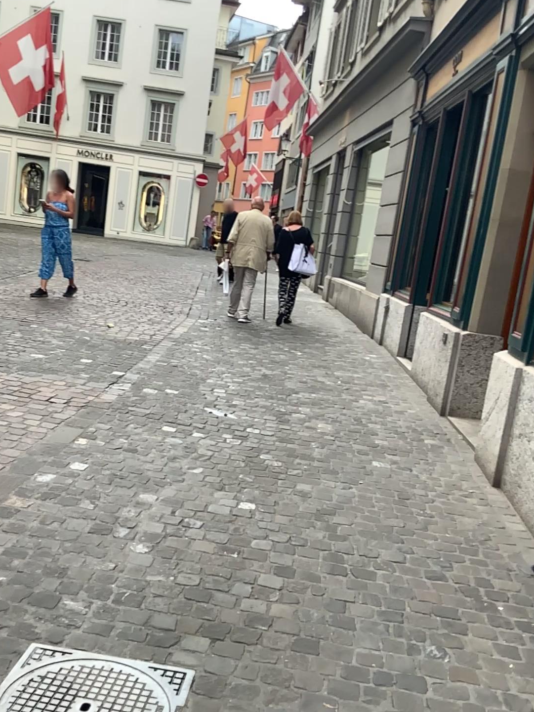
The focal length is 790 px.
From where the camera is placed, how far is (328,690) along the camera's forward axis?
2335mm

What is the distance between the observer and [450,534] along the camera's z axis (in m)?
3.69

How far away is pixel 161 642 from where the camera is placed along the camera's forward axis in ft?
8.14

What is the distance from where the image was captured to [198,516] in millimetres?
3559

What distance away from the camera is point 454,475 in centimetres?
462

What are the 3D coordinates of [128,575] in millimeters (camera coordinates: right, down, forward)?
(-515, 815, 2903)

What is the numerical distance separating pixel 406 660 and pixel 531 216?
303 centimetres

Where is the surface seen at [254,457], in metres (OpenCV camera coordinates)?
(-0.07, 0.58, 4.51)

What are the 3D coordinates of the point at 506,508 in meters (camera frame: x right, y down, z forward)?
(1.23, 0.79, 4.11)

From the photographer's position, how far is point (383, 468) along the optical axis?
4596mm

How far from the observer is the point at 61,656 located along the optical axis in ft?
7.66

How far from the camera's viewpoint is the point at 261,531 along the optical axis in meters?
3.48

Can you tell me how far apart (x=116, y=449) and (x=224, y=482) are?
669mm

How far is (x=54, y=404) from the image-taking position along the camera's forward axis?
4900 millimetres
